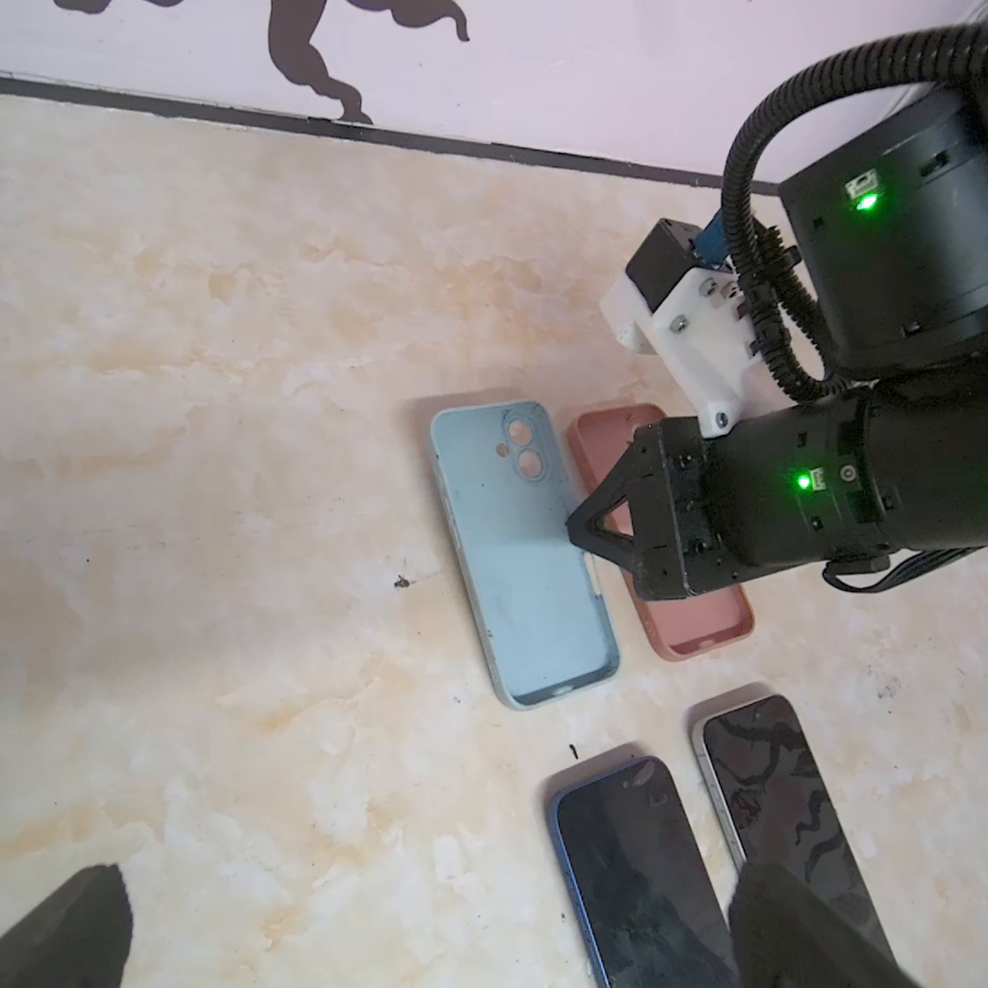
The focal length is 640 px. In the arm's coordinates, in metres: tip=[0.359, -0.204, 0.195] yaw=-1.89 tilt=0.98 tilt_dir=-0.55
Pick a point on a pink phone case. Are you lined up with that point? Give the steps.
Pink phone case: at (685, 625)
Going straight down, the gripper lands at: (271, 895)
Error right in the picture ≈ 0.220 m
Error up in the picture ≈ 0.130 m
Picture right, in the arm's axes = (cos(yaw), sin(yaw)) = (cos(-1.89), sin(-1.89)) = (-0.314, -0.949)
Picture up, in the arm's axes = (-sin(yaw), cos(yaw)) = (0.949, -0.314)
Move = error right × picture right + error up × picture up = 0.220 × (-0.314, -0.949) + 0.130 × (0.949, -0.314) = (0.054, -0.250) m
New position = tip + move = (0.359, -0.204) + (0.054, -0.250) = (0.413, -0.454) m
Distance to move = √(0.054² + (-0.250)²) = 0.256 m
Lined up (within 0.02 m)? 0.256 ≥ 0.02, so no
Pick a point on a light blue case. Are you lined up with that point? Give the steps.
Light blue case: at (502, 476)
Going straight down, the gripper lands at: (271, 895)
Error right in the picture ≈ 0.106 m
Error up in the picture ≈ 0.198 m
Picture right, in the arm's axes = (cos(yaw), sin(yaw)) = (cos(-1.89), sin(-1.89)) = (-0.314, -0.949)
Picture up, in the arm's axes = (-sin(yaw), cos(yaw)) = (0.949, -0.314)
Move = error right × picture right + error up × picture up = 0.106 × (-0.314, -0.949) + 0.198 × (0.949, -0.314) = (0.155, -0.163) m
New position = tip + move = (0.359, -0.204) + (0.155, -0.163) = (0.514, -0.367) m
Distance to move = √(0.155² + (-0.163)²) = 0.225 m
Lined up (within 0.02 m)? 0.225 ≥ 0.02, so no
